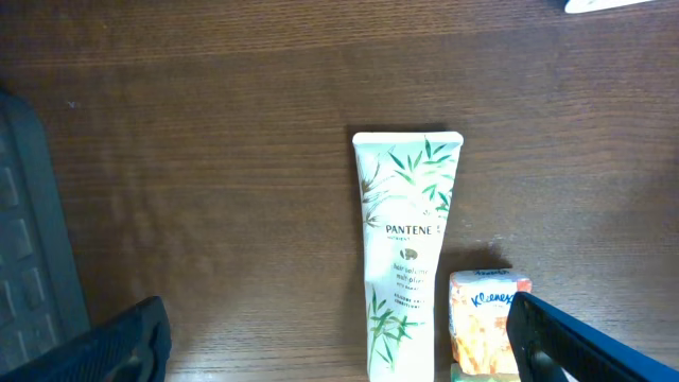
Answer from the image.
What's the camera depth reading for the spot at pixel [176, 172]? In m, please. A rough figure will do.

0.28

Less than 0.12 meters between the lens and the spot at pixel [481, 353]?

No

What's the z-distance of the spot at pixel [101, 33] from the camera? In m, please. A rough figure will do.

0.26

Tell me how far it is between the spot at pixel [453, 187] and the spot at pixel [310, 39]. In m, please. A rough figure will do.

0.15

